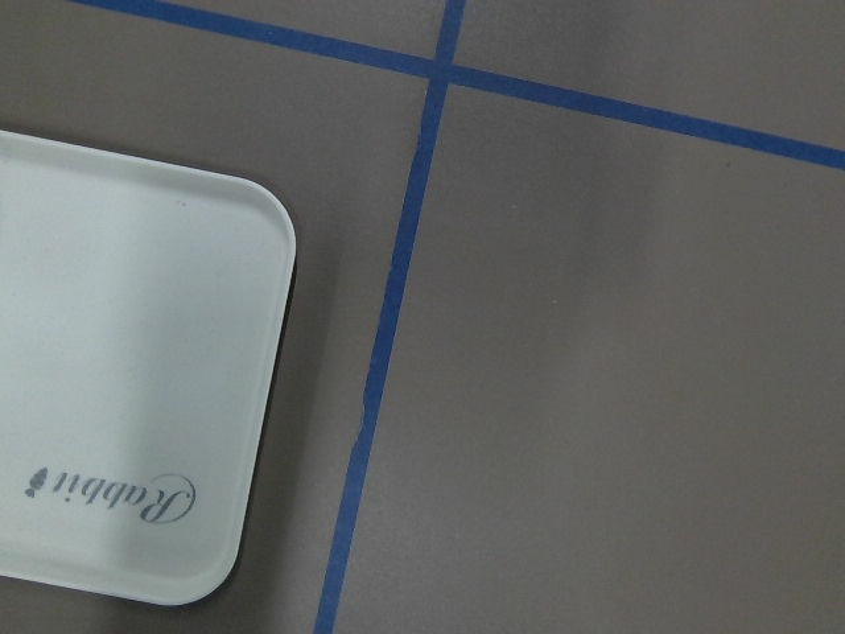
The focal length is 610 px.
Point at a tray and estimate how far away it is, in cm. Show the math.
Pixel: (119, 344)
Endpoints: (74, 588), (154, 162)
Size in the image = √((154 - 74)² + (588 - 162)²) = 433 px
Physical size ≈ 22.7 cm
Depth = focal length × physical size / size in the image = 610 × 22.7 / 433 = 32.0 cm
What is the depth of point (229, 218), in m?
0.320
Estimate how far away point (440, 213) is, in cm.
32.7
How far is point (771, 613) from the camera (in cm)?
33.6
